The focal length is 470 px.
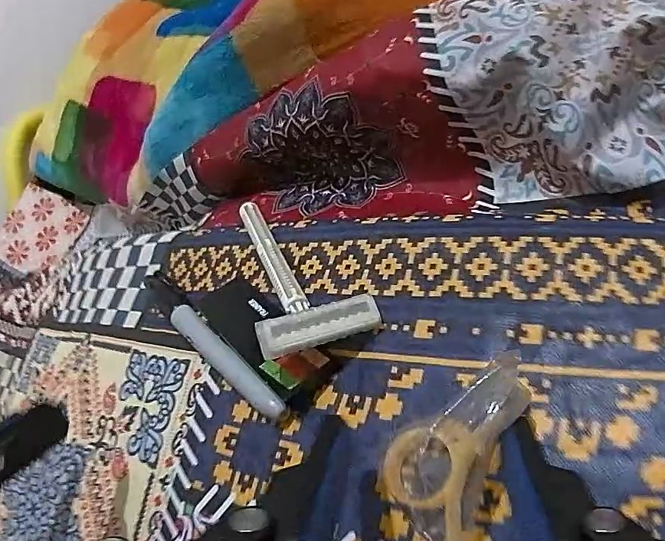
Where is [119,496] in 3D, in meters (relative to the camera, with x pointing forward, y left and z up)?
(0.186, 0.103, -0.100)

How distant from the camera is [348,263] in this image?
18.8 centimetres

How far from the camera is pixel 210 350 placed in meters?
0.187

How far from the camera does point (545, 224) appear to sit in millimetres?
153

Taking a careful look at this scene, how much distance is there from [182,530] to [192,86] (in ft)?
1.002

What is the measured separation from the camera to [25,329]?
36.2cm

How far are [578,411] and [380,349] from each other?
69 mm

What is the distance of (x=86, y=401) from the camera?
238 mm

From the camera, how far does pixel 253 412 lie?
6.77 inches

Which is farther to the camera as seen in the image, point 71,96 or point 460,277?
point 71,96

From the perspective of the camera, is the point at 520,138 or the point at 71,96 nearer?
the point at 520,138

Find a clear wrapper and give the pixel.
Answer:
(452, 452)

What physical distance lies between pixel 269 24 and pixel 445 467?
276mm

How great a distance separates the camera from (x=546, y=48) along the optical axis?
180 millimetres

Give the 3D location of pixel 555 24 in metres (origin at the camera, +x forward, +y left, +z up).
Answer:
(0.176, -0.094, 0.115)

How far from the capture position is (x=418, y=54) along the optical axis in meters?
0.221

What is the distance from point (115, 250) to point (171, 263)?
7.9 centimetres

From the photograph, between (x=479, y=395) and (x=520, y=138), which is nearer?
(x=479, y=395)
